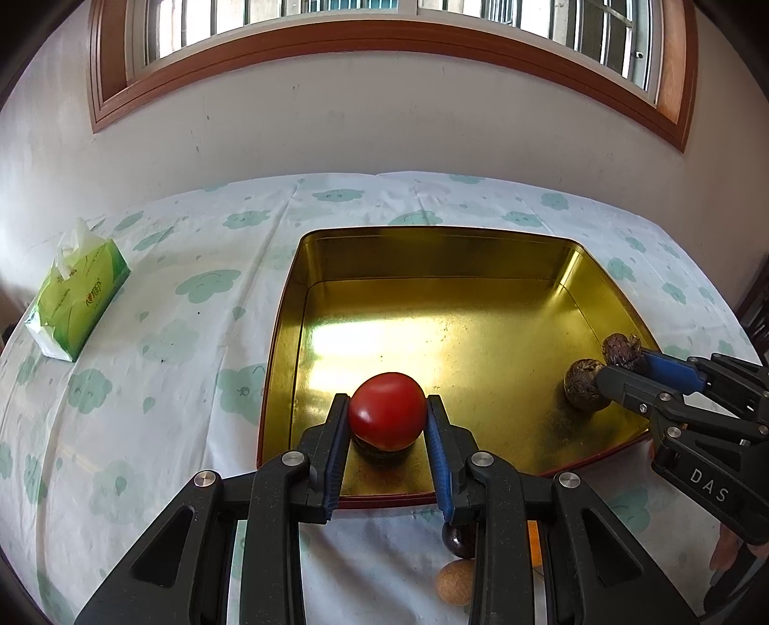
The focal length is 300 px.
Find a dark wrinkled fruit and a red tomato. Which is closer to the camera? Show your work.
Dark wrinkled fruit: at (580, 389), depth ≈ 15.5 cm
Red tomato: at (388, 406), depth ≈ 10.3 cm
Comparison: 10.3 < 15.5
Closer to the camera: red tomato
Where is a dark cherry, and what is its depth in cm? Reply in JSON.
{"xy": [457, 537], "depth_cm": 10.0}
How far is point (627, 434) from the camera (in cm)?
14.7
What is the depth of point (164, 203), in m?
0.38
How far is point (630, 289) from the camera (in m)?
0.26
